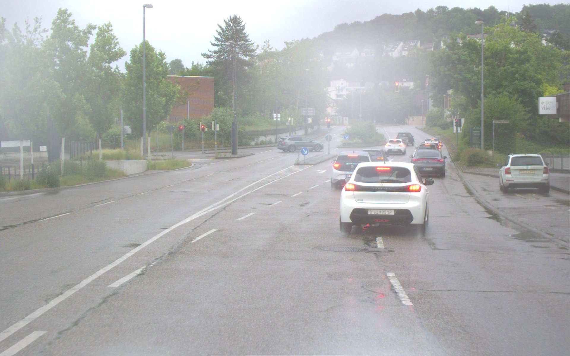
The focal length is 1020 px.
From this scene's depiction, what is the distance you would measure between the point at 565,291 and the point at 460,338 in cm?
387

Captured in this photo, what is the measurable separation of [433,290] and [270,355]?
176 inches

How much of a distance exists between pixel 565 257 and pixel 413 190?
3671mm

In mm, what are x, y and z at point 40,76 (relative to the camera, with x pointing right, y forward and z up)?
(-9384, 39335, 3741)

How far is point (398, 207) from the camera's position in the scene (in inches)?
751

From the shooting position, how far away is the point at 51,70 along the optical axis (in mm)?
39470

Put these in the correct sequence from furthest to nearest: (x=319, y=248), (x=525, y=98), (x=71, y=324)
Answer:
(x=525, y=98), (x=319, y=248), (x=71, y=324)

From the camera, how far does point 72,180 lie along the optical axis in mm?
39598

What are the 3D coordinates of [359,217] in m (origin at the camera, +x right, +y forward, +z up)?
(1.42, 19.07, -0.80)

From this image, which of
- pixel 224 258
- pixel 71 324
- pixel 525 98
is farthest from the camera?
pixel 525 98

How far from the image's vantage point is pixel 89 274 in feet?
42.0

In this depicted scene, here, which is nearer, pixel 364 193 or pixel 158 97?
pixel 364 193

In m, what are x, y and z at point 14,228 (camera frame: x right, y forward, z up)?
(-5.22, 19.80, -1.05)

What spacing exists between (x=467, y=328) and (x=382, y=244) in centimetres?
826

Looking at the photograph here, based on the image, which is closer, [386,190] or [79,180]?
[386,190]

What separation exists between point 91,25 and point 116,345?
123 ft

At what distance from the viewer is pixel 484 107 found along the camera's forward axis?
242ft

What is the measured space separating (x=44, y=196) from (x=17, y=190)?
351 centimetres

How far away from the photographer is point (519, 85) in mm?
79388

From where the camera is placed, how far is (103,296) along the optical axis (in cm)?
1096

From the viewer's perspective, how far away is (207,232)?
19.3 meters

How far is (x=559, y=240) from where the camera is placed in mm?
19220
